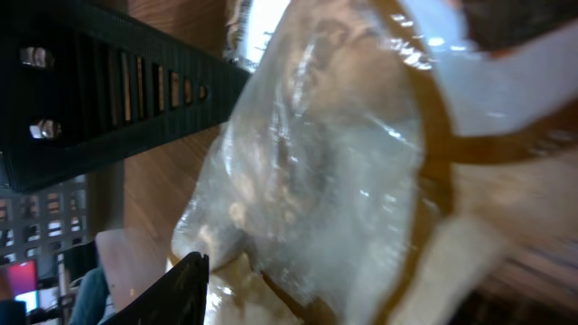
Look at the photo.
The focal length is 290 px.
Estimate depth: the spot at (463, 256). About 2.9 inches from the camera.
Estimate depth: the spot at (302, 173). About 4.2 inches from the camera.
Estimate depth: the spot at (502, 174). About 2.6 inches from the camera.
